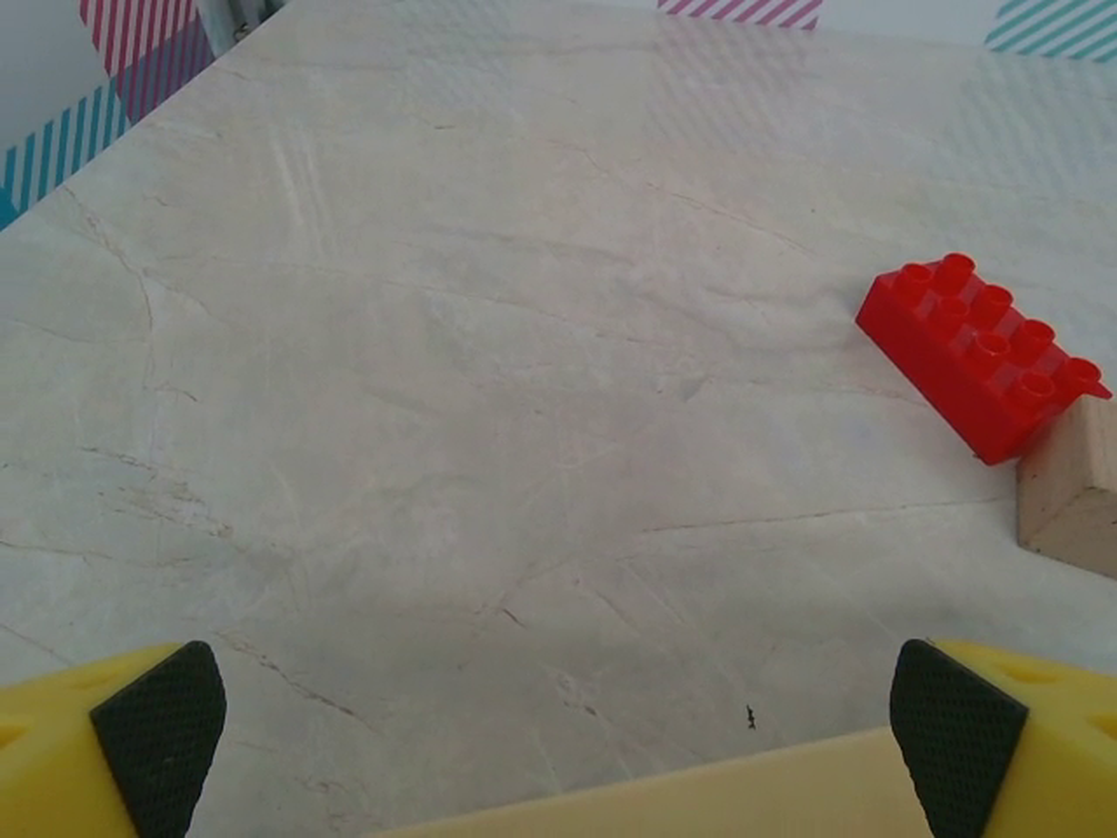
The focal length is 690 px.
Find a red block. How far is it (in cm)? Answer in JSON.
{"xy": [986, 365], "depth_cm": 18.7}
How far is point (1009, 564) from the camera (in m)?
0.171
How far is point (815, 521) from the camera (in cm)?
17.8
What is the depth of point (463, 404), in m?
0.201
